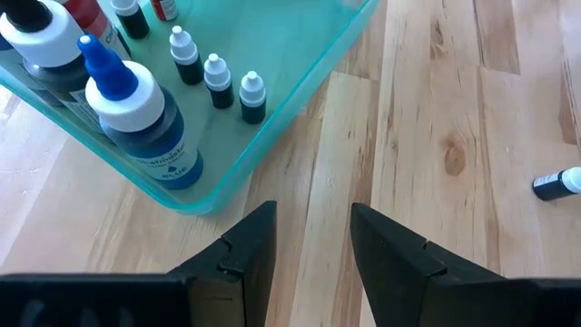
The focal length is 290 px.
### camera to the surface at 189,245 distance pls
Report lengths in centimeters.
19.2 centimeters

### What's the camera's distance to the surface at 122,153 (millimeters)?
202 millimeters

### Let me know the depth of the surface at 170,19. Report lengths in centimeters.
25.5 centimeters

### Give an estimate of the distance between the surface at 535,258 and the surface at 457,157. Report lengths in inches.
3.5 inches

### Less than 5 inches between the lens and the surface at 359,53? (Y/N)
N

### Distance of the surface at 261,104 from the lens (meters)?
0.212 meters

